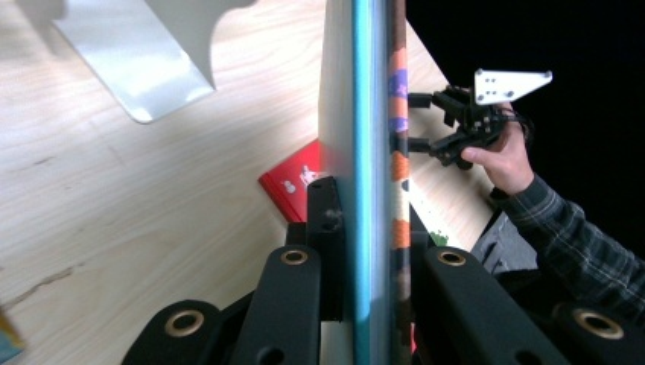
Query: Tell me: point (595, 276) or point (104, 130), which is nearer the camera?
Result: point (104, 130)
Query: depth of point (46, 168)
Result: 24.3cm
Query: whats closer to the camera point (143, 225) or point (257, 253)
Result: point (143, 225)
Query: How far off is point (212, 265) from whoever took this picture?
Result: 28.3cm
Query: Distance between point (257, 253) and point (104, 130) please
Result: 16.7cm
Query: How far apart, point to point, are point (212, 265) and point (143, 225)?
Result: 6.4cm
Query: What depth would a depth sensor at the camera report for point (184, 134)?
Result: 30.7cm
